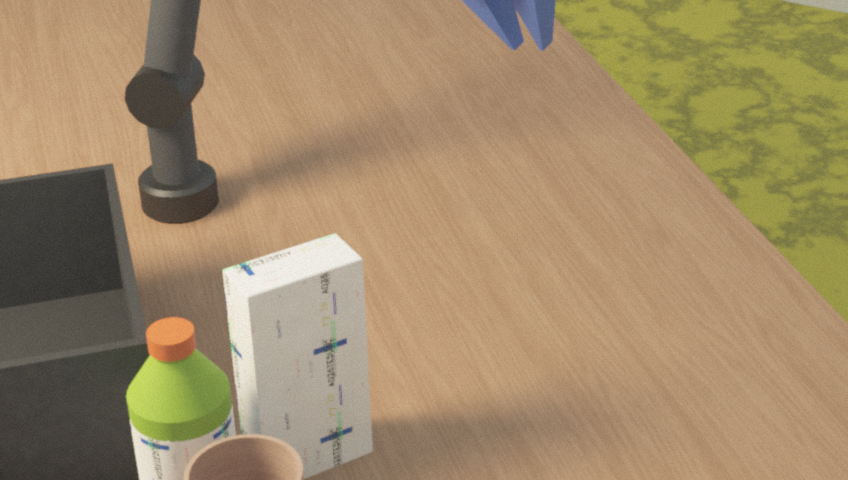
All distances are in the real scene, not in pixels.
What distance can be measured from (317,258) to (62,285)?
0.346 metres

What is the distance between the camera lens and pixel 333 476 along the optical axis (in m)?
1.041

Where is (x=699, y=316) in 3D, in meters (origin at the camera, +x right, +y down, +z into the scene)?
(0.226, 0.063, 1.198)

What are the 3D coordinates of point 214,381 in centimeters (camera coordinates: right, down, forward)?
(-13.5, 9.1, 94.2)

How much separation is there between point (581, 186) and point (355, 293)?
452 mm

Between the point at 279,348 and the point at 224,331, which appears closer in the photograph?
the point at 279,348

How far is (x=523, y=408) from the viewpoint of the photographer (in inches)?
43.37

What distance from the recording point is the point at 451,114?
1514 mm

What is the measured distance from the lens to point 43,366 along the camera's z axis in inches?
38.04

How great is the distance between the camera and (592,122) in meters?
1.492

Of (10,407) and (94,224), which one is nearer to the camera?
(10,407)

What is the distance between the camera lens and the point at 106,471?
40.32 inches

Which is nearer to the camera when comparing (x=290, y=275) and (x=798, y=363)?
(x=290, y=275)

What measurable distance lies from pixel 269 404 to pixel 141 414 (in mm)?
95

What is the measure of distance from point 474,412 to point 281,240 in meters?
0.300

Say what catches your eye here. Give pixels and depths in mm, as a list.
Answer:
- bottle (176, 402): 925 mm

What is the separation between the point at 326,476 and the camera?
41.00 inches

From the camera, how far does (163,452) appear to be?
93.9 cm
